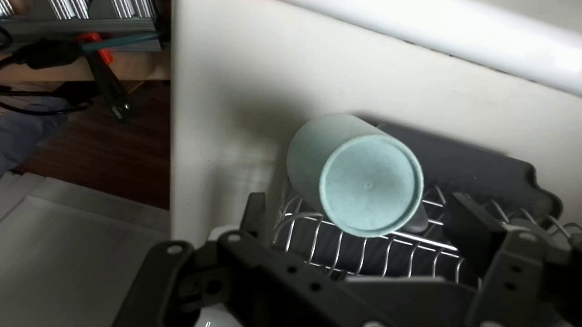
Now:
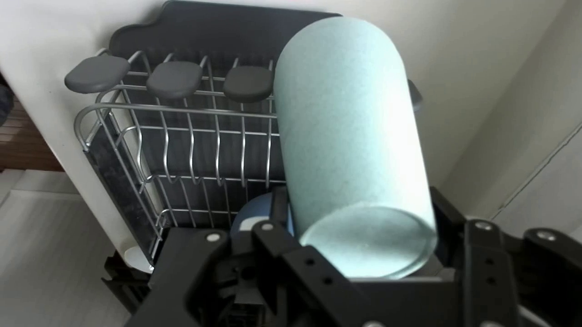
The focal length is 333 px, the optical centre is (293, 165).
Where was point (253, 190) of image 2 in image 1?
hidden
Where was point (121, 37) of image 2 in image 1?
hidden
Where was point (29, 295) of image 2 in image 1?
[18, 313]
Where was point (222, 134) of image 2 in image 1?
hidden
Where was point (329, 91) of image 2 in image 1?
out of view
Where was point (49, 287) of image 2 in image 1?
[41, 308]
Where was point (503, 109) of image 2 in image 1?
out of view
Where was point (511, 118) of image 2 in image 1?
out of view
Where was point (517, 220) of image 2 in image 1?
out of view
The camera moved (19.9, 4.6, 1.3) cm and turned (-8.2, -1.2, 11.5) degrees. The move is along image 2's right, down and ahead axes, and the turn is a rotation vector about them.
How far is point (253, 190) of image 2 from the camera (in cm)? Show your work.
Match in image 1: hidden, so can't triangulate
Depth by eye ≈ 48.8 cm
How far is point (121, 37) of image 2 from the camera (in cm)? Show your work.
Match in image 1: hidden, so can't triangulate
Depth by eye ≈ 32.5 cm
